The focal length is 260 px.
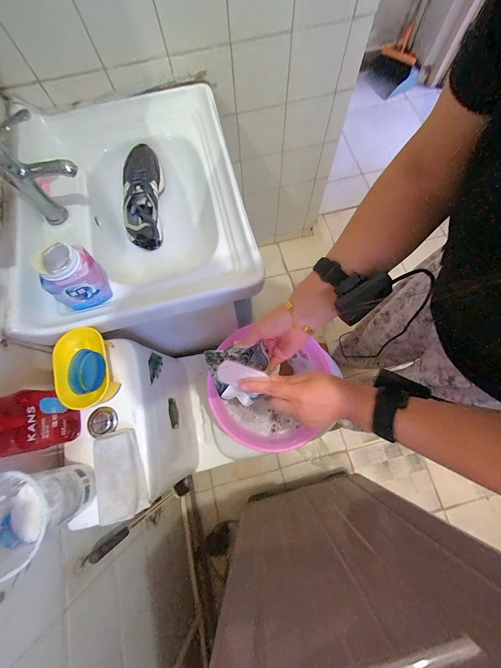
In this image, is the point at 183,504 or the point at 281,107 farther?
the point at 183,504

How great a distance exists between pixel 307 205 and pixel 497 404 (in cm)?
115.4

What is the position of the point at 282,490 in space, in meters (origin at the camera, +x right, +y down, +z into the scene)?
(0.138, 0.678, 1.103)

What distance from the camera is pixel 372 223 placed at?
0.316m

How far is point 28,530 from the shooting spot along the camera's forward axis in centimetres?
38.0

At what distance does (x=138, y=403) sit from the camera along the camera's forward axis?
20.08 inches

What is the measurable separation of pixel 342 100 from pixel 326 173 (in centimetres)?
26.4

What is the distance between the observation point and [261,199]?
44.11 inches

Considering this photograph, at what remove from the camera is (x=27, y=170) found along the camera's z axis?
0.507 meters

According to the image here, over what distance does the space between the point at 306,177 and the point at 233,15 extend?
600 mm

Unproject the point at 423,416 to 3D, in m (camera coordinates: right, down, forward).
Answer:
(0.201, 0.096, 0.296)

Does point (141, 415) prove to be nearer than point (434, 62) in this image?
Yes

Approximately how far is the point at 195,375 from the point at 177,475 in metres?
0.288

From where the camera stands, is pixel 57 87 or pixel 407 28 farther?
pixel 407 28

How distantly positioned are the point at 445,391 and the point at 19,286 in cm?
84.7

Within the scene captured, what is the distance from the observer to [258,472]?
1146mm

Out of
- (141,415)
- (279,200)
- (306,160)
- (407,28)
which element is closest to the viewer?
(141,415)

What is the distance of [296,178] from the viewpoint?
42.78 inches

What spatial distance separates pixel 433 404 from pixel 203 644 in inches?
44.77

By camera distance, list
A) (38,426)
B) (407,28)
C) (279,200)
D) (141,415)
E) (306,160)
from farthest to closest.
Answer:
(407,28), (279,200), (306,160), (141,415), (38,426)

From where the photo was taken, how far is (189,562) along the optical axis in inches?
37.67

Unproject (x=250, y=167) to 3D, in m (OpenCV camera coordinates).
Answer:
(-0.002, -0.610, 0.932)

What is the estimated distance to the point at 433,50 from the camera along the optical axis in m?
1.644
